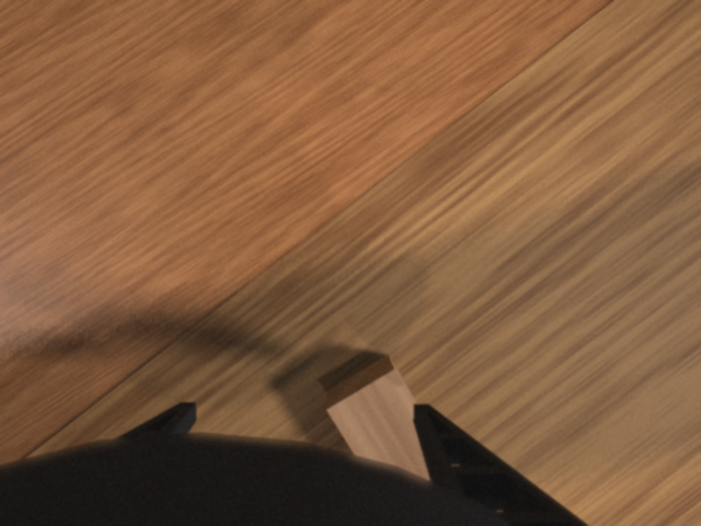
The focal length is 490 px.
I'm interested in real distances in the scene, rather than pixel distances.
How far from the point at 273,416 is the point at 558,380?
10.1cm

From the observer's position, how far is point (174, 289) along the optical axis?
0.17 meters

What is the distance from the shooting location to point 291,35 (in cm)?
16.0

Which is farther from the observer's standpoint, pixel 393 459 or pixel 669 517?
pixel 669 517

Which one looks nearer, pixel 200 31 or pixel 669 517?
pixel 200 31

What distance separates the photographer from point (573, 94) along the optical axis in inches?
6.48

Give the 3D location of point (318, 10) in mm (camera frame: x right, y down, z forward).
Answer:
(-11, -83, 159)

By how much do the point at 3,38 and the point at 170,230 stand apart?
7.9cm

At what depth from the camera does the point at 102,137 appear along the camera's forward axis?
6.28 inches

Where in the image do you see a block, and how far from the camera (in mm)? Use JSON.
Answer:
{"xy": [378, 416], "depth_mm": 154}

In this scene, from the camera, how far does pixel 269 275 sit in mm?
165

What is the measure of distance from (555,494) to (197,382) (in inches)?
5.30

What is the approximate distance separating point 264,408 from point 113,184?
91 mm

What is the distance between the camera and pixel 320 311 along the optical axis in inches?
6.57

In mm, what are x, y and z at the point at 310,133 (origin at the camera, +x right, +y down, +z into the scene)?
(-13, -43, 163)

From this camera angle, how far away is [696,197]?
0.556ft

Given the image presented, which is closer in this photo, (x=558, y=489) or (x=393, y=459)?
(x=393, y=459)

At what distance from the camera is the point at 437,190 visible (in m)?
0.17
